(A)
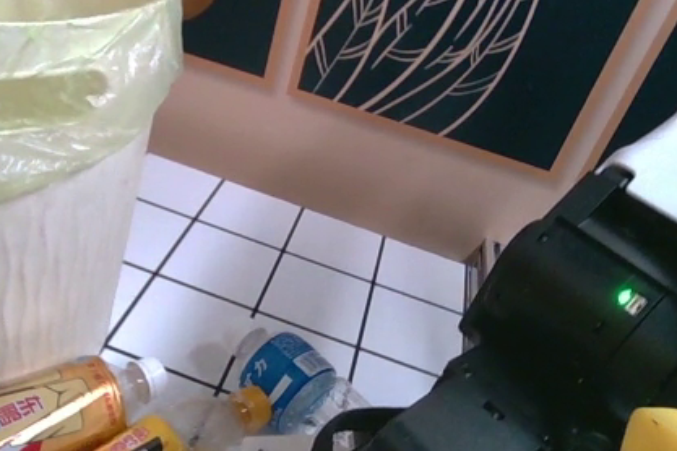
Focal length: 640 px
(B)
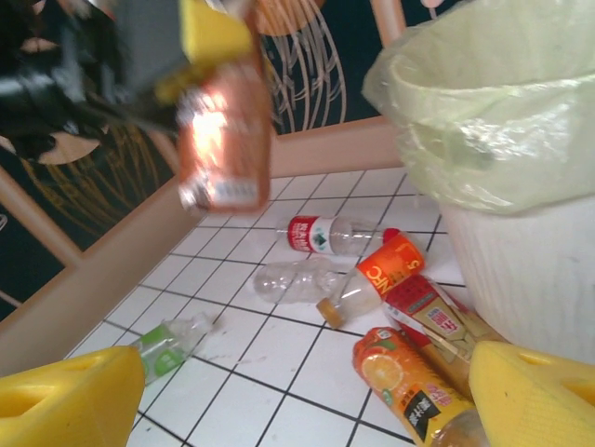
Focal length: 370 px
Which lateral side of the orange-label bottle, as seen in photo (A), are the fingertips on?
right
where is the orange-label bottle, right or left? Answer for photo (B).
right
